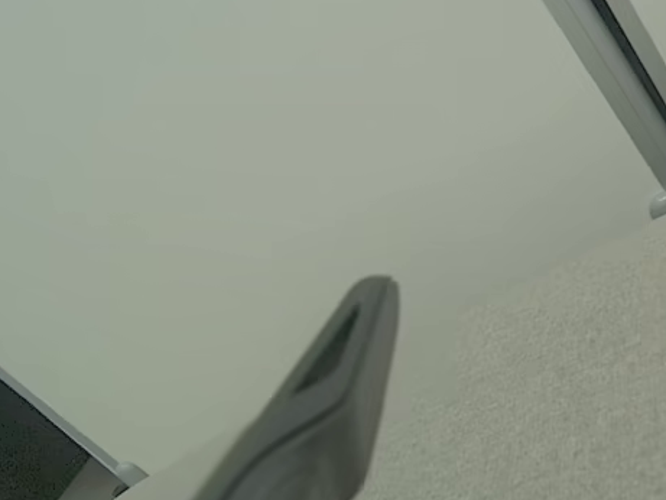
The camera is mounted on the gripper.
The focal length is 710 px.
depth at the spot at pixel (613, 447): 0.258 m.
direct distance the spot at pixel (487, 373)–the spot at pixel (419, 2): 0.412 m.
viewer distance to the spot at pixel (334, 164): 0.793 m.
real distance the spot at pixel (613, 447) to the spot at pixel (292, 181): 0.606 m.
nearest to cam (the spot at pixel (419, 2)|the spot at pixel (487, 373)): The spot at pixel (487, 373).
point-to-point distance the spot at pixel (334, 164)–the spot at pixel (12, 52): 0.364 m.
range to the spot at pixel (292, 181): 0.825 m.
